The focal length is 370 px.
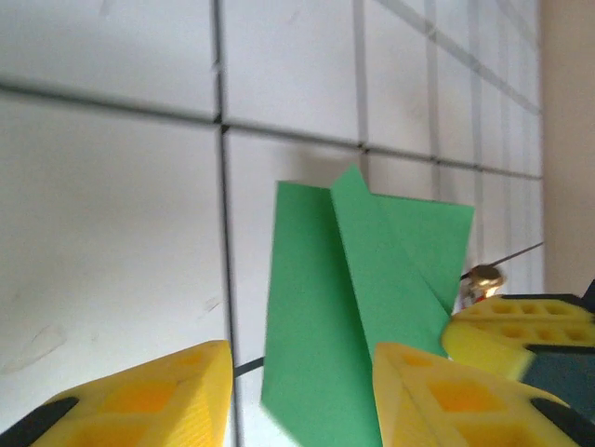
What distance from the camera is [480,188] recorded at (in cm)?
36.4

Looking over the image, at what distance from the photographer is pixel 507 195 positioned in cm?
43.4

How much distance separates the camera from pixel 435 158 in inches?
11.35

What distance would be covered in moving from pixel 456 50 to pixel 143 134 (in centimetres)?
30.6

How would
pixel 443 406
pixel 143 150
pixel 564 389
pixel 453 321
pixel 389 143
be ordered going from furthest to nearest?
1. pixel 389 143
2. pixel 453 321
3. pixel 564 389
4. pixel 143 150
5. pixel 443 406

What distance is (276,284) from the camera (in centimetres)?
16.5

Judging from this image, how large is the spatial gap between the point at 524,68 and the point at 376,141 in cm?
41.8

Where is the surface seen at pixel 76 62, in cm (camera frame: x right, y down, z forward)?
(-6.5, -4.8, 10.9)

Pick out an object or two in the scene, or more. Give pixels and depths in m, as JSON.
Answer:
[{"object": "paper", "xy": [343, 306], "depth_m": 0.179}]

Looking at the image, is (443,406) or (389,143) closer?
(443,406)

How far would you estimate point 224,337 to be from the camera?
0.477 feet

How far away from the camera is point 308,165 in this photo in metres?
0.182

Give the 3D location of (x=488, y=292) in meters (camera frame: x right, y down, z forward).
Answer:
(0.170, 0.059, 0.323)

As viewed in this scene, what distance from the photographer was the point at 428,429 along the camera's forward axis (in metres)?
0.058

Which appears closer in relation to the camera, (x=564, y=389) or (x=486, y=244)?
(x=564, y=389)

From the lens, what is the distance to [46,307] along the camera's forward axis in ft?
0.337

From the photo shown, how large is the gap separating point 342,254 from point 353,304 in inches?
0.98

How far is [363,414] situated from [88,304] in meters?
0.138
